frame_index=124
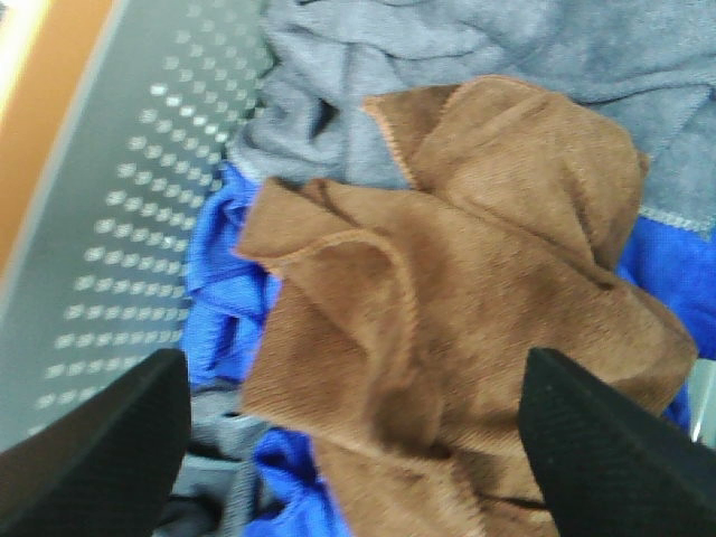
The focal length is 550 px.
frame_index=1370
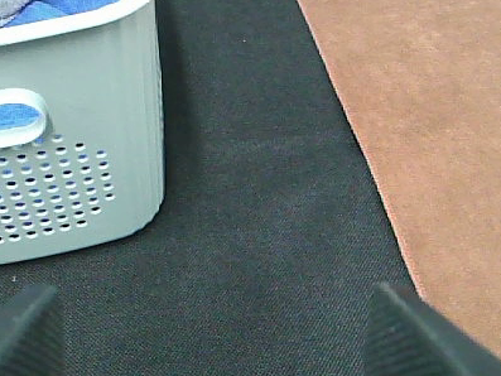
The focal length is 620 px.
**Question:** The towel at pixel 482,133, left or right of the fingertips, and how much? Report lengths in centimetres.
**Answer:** right by 21.5

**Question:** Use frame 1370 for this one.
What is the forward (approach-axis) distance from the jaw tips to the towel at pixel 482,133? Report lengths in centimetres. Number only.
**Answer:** 36.3

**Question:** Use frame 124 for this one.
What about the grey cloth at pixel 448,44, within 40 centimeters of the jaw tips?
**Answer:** yep

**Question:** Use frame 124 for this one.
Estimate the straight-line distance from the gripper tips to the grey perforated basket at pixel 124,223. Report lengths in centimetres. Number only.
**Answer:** 12.2

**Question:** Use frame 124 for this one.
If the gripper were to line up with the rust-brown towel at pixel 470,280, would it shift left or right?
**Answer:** right

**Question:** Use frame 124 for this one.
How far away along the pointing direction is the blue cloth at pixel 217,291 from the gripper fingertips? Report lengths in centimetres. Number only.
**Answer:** 13.0

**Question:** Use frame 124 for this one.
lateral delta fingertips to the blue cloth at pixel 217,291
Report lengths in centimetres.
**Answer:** left by 6.2

